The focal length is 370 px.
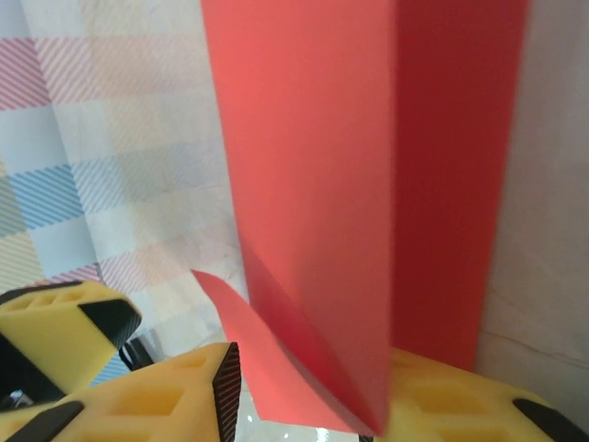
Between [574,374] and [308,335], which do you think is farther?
[308,335]

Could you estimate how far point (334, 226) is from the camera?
8.1cm

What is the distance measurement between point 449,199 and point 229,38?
77mm

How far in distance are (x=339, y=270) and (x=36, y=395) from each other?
0.174 meters

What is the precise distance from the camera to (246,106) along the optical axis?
0.105m

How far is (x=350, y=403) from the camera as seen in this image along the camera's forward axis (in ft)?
0.280

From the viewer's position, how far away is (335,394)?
9.1 centimetres

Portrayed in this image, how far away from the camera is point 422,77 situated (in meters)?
0.067

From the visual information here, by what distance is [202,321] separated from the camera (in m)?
0.227

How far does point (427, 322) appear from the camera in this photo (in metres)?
0.084

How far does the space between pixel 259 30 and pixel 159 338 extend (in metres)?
0.338

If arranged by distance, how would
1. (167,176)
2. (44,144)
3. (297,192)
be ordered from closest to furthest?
(297,192), (167,176), (44,144)

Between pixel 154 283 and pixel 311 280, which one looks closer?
pixel 311 280

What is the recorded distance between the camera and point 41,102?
49.9 centimetres

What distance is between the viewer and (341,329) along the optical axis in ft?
0.276

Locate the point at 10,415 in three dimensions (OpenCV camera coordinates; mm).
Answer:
(-82, 56, 106)

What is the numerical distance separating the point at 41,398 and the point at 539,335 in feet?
0.673

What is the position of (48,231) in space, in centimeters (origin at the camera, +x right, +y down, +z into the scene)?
(-37.2, 1.6, 55.5)

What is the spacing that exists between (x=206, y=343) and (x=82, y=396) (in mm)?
177

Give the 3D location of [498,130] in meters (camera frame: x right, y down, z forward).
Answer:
(0.034, -0.015, 0.062)

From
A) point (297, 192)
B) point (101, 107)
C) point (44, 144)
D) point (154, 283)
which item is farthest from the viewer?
point (44, 144)

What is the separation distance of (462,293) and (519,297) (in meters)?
0.010

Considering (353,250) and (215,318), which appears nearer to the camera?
(353,250)
